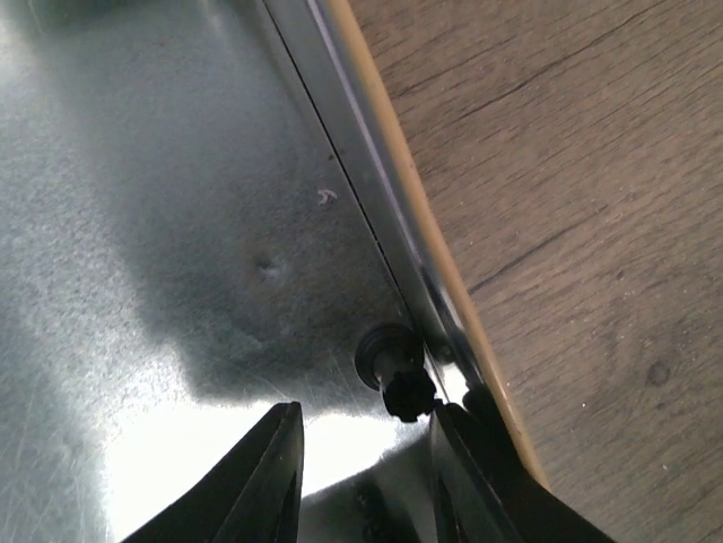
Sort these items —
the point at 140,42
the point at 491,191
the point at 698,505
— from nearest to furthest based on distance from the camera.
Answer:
the point at 140,42, the point at 491,191, the point at 698,505

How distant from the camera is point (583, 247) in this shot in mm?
125

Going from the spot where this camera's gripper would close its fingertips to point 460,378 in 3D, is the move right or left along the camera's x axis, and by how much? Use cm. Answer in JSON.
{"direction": "right", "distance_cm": 2.7}

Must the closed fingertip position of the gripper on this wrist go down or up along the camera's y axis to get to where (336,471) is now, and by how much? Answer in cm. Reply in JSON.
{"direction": "down", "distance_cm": 2.0}

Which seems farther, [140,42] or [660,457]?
[660,457]

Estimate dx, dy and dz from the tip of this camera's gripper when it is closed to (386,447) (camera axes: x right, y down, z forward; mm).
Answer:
(6, 14, 25)

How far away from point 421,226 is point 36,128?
0.092m

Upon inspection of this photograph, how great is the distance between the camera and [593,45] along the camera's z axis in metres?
0.119

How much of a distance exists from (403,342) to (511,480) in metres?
0.058

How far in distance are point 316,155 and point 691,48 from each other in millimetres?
112

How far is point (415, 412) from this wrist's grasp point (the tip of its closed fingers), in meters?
0.015

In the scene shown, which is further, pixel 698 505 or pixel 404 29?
pixel 698 505

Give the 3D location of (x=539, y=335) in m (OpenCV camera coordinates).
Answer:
(0.052, 0.018, 0.126)

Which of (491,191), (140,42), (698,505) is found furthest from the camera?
(698,505)

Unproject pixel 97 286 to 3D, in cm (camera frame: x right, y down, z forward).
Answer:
(-6.2, 0.4, 10.3)

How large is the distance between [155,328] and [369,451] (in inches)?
2.55

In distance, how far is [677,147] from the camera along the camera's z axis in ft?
0.417

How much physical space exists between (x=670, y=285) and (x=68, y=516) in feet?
0.585

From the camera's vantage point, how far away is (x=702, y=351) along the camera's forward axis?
0.137m

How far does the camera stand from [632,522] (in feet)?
0.460

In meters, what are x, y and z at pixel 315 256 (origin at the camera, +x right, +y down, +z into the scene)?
(-0.011, -0.004, 0.112)

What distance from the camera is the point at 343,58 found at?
108mm

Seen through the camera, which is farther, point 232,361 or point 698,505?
point 698,505

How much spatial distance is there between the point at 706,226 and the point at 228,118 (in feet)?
0.462

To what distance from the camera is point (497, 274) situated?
0.401ft

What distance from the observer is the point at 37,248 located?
0.100 meters

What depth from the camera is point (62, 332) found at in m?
0.103
